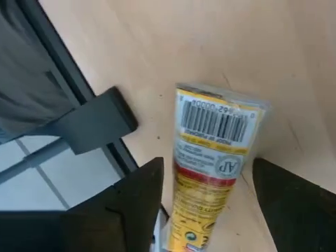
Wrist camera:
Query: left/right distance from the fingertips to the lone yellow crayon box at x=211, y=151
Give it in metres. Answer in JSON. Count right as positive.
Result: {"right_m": -0.003}
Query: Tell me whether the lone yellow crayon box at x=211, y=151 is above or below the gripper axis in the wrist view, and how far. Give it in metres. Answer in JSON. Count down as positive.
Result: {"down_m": -0.014}
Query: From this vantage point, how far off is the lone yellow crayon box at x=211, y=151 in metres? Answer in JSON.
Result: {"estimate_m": 0.092}
